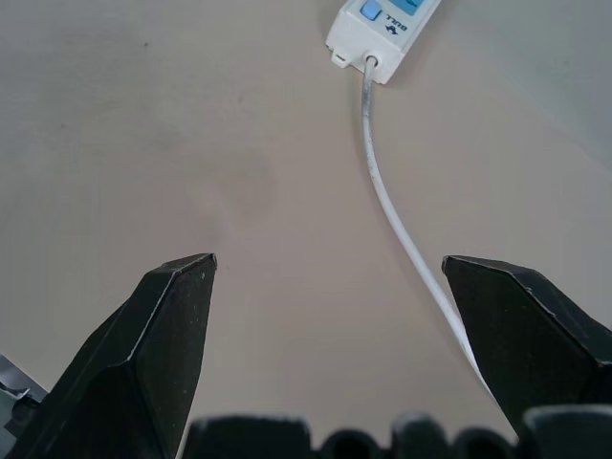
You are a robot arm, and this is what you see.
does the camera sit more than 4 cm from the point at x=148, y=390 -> yes
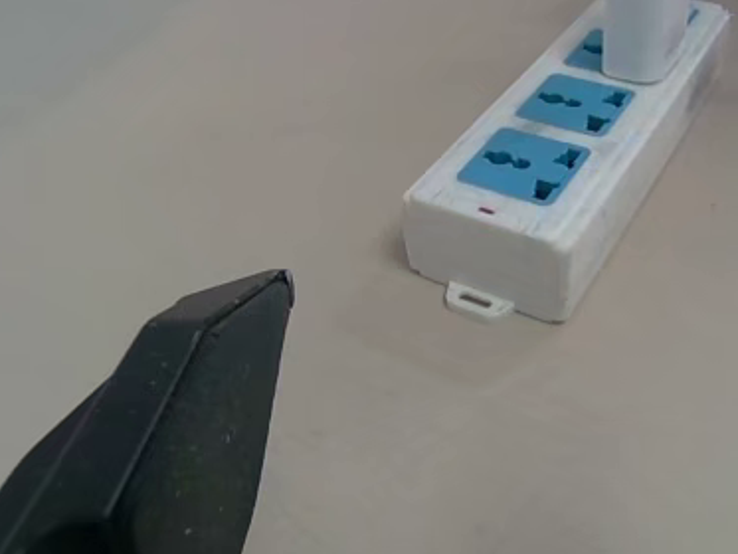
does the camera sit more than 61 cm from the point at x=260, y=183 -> no
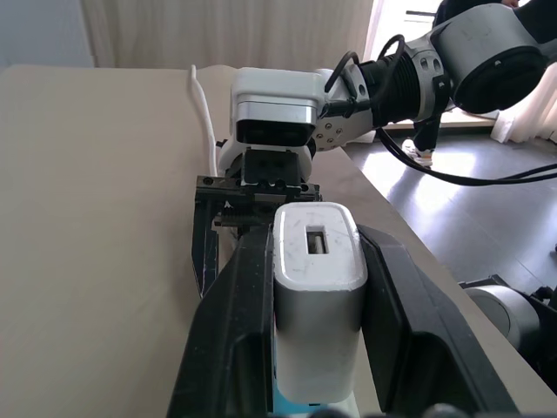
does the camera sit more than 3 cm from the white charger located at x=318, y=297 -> yes
